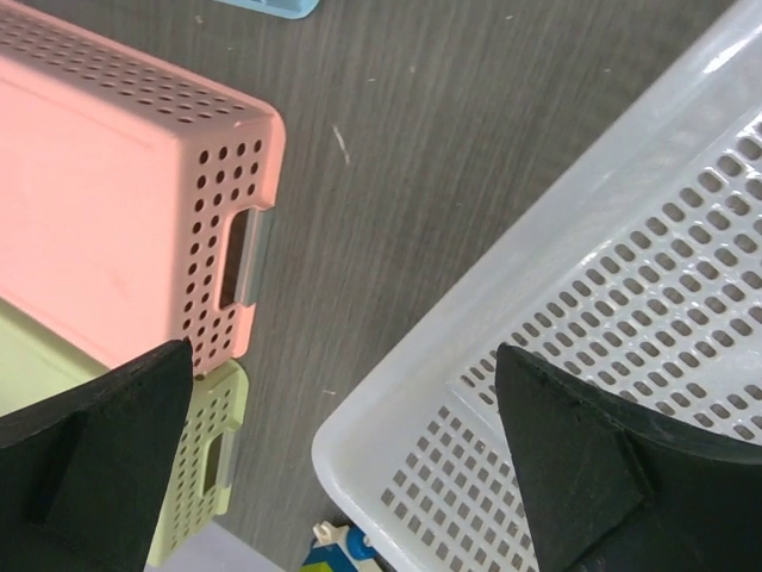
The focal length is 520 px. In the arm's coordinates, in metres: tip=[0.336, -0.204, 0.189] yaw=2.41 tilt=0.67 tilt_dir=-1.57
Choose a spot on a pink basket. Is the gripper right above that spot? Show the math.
Pink basket: pixel (93, 161)
Going straight down, the gripper lands at: (488, 219)
Gap right in the image ≈ -0.209 m
Gap up in the image ≈ 0.029 m
Image right, in the arm's axes = (cos(yaw), sin(yaw)) = (cos(2.41), sin(2.41)) = (-0.744, 0.668)
Image up, in the arm's axes = (-sin(yaw), cos(yaw)) = (-0.668, -0.744)
Move = gap right × image right + gap up × image up = -0.209 × (-0.744, 0.668) + 0.029 × (-0.668, -0.744) = (0.136, -0.161) m
Target = tip + move = (0.336, -0.204) + (0.136, -0.161) = (0.472, -0.365) m
Length of the move = √(0.136² + (-0.161)²) = 0.211 m
Lined up (within 0.02 m)? 0.211 ≥ 0.02, so no
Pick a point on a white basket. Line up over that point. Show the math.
White basket: pixel (668, 279)
Going straight down, the gripper lands at: (488, 219)
Gap right in the image ≈ 0.092 m
Gap up in the image ≈ -0.019 m
Image right, in the arm's axes = (cos(yaw), sin(yaw)) = (cos(2.41), sin(2.41)) = (-0.744, 0.668)
Image up, in the arm's axes = (-sin(yaw), cos(yaw)) = (-0.668, -0.744)
Move = gap right × image right + gap up × image up = 0.092 × (-0.744, 0.668) + (-0.019) × (-0.668, -0.744) = (-0.056, 0.076) m
Target = tip + move = (0.336, -0.204) + (-0.056, 0.076) = (0.280, -0.128) m
Length of the move = √((-0.056)² + 0.076²) = 0.094 m
Lined up before moving (within 0.02 m)? 0.094 ≥ 0.02, so no
